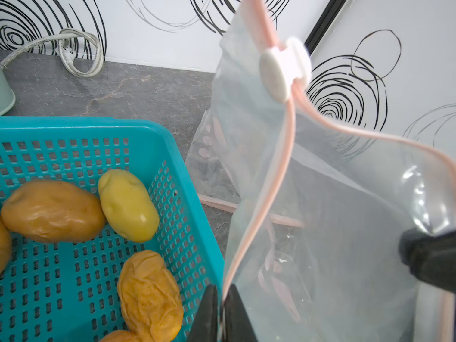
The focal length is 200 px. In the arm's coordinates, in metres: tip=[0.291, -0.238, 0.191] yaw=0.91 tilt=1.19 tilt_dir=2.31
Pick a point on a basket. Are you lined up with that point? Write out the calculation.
Basket: pixel (25, 127)
Where the gripper would land if lowered vertically: (161, 328)
Gap right in the picture ≈ -0.164 m
Gap up in the picture ≈ 0.138 m
Picture right, in the arm's axes = (cos(yaw), sin(yaw)) = (cos(0.91), sin(0.91)) = (0.614, 0.790)
Picture up, in the arm's axes = (-sin(yaw), cos(yaw)) = (-0.790, 0.614)
Move = gap right * picture right + gap up * picture up = -0.164 * (0.614, 0.790) + 0.138 * (-0.790, 0.614) = (-0.210, -0.045) m
Target = tip + move = (0.291, -0.238) + (-0.210, -0.045) = (0.081, -0.283) m
Length of the move = sqrt((-0.210)^2 + (-0.045)^2) = 0.215 m
Lined up (within 0.02 m)? 0.215 >= 0.02, so no
